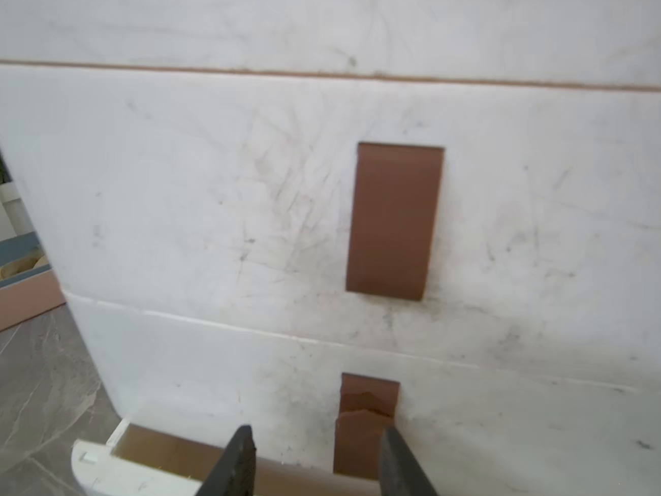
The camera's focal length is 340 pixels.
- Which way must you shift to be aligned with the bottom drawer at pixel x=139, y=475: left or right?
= left
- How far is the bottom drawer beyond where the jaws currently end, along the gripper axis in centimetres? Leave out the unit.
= 2.8
